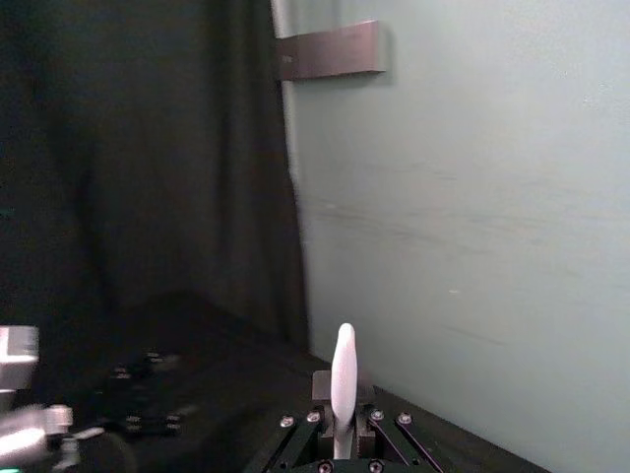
[request] Do you think the spot at [290, 229] or the spot at [308, 391] is closer to the camera?
[reply] spot at [308, 391]
[request] Along the viewing direction, how far away is the spot at [517, 309] in mm? Digits only.
[reply] 743
[request] Tell me whether the spot at [482, 428] is closer to the camera than the spot at [522, 332].
[reply] no
[request] Tell me the distance between the spot at [509, 388] and the spot at [481, 456]. Measure in mm. Digits only.
[reply] 374
[request] Estimate the distance that separates the spot at [517, 309] and the spot at [290, 229]. Measure in mm. Digits only.
[reply] 547
